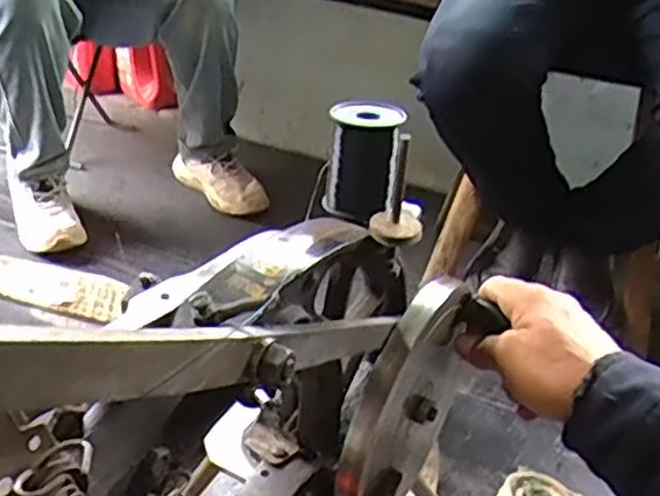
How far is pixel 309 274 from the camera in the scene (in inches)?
14.31

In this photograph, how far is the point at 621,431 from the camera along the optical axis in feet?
1.356

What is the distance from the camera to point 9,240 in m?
1.296

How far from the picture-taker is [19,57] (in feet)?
3.681

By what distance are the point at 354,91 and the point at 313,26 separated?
0.145 m

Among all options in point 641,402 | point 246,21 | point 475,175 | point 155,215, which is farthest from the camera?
point 246,21

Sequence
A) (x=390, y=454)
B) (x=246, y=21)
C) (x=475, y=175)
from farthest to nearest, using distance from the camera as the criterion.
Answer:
(x=246, y=21) > (x=475, y=175) > (x=390, y=454)

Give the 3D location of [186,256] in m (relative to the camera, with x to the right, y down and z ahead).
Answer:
(-0.255, 0.016, 1.382)

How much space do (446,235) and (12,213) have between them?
732 mm

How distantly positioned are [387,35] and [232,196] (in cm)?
38.8

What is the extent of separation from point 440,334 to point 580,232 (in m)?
0.610

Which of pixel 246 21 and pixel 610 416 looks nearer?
pixel 610 416

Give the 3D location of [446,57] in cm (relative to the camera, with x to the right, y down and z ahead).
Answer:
(12.2, -20.0, 82.4)

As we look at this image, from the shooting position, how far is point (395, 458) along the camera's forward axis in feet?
1.642

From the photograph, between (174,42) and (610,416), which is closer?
(610,416)

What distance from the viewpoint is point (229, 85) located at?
1.303 meters

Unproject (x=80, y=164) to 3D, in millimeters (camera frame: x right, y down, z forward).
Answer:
(-476, -159, 1482)

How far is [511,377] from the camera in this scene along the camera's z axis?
1.511ft

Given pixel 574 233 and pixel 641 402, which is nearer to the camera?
pixel 641 402

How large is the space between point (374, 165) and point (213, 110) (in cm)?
95.5

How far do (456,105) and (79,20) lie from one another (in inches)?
23.95

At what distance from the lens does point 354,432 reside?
0.451 metres

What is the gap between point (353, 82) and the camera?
4.705 ft
